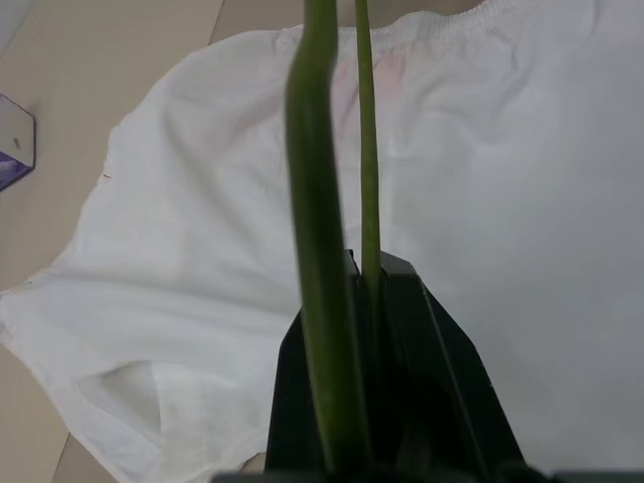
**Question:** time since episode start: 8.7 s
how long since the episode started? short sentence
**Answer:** It has been 8.7 s since the episode started.

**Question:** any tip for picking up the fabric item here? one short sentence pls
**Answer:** Pinch a raised fold or edge and lift slowly so it doesn't slip out.

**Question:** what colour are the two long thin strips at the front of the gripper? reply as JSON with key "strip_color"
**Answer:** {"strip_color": "green"}

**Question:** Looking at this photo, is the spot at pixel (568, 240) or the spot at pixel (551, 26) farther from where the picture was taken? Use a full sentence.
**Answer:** Ranking the spot at pixel (568, 240) and the spot at pixel (551, 26) by depth, the farther comes out as the spot at pixel (551, 26).

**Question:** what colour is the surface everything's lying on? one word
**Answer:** Beige

